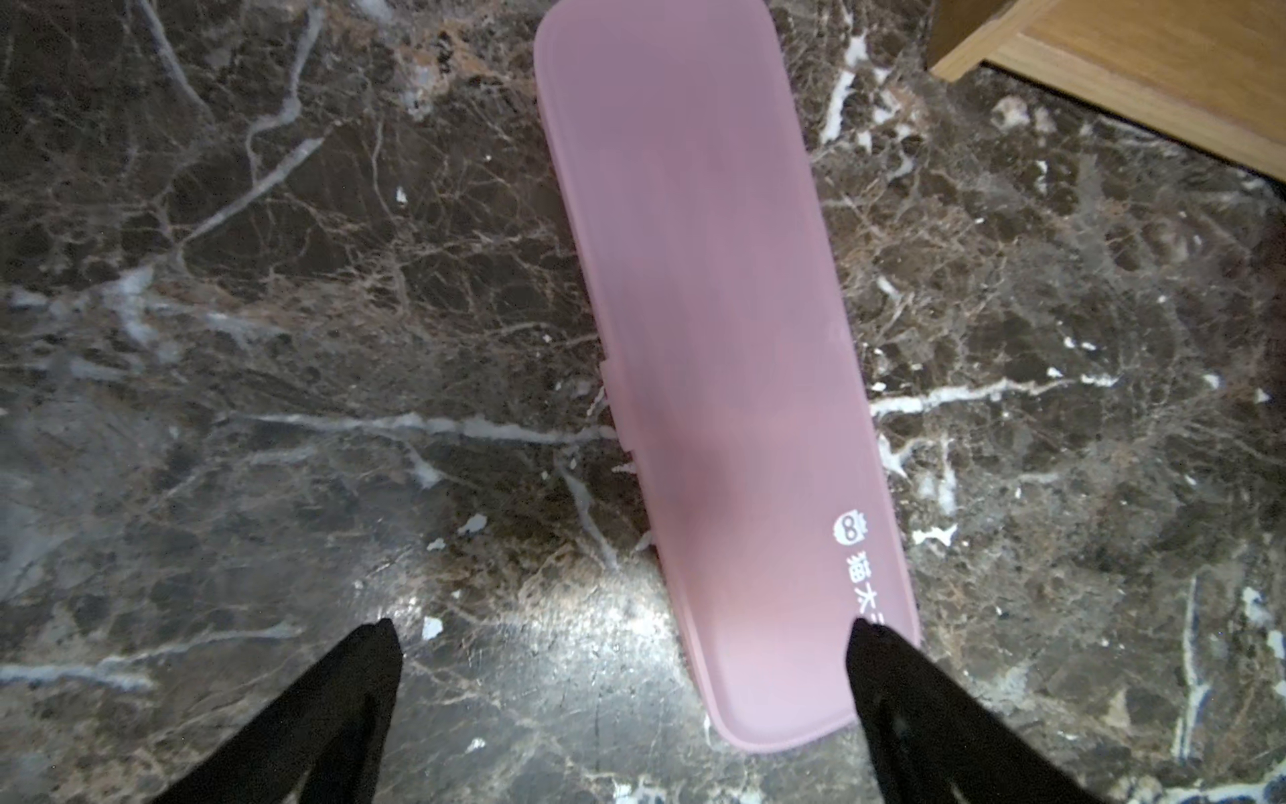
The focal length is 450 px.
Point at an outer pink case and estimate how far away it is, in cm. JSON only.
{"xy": [667, 107], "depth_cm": 13.5}
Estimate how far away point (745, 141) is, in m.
0.138
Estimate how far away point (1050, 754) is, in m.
0.171
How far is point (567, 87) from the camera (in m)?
0.132
